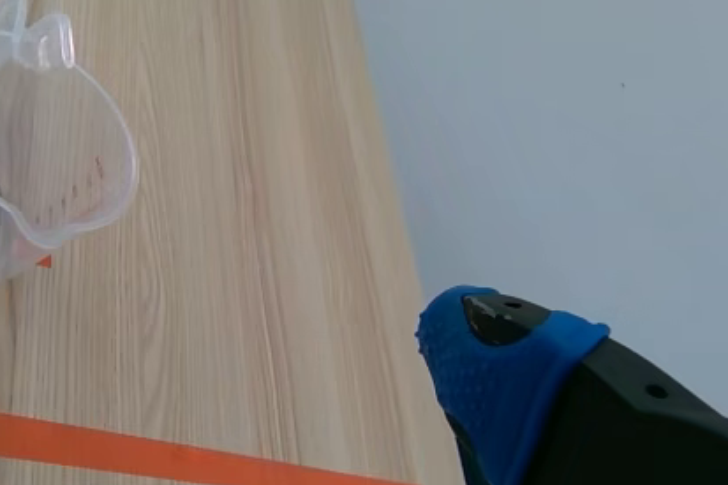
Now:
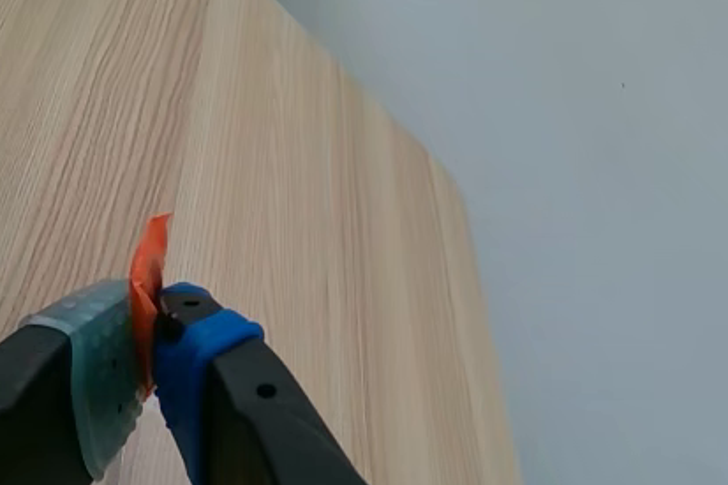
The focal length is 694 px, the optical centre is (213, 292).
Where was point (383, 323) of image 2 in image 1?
[259, 66]
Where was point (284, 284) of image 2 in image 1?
[159, 29]
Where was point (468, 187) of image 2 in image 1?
out of view
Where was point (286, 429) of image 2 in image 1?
on the gripper
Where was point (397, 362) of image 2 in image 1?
[274, 98]
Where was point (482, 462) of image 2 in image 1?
[359, 181]
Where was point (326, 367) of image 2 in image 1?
[204, 97]
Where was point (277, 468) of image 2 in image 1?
on the gripper
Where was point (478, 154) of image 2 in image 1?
out of view
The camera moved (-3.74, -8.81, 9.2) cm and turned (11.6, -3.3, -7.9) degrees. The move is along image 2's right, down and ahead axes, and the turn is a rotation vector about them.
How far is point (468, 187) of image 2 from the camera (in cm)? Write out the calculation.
Match in image 1: out of view, so can't triangulate
Depth: about 97.3 cm
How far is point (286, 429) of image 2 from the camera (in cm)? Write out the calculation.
Match in image 1: it moves with the camera, so can't triangulate
Depth: about 8.1 cm
